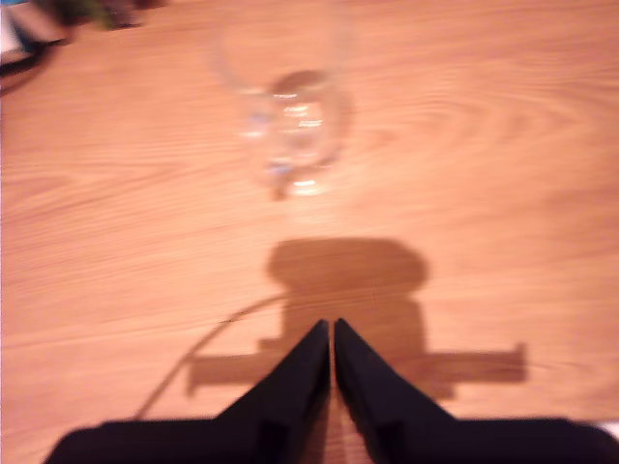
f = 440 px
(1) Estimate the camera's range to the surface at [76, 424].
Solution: approx. 10.1 in
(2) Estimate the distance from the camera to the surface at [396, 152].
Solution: approx. 11.9 in
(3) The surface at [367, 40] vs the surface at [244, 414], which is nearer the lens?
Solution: the surface at [244, 414]
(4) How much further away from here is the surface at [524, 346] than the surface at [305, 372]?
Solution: approx. 6.2 in
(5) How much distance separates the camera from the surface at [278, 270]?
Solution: approx. 11.0 in
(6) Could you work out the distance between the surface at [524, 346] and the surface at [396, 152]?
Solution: approx. 5.8 in
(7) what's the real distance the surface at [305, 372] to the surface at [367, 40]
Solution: approx. 11.9 in
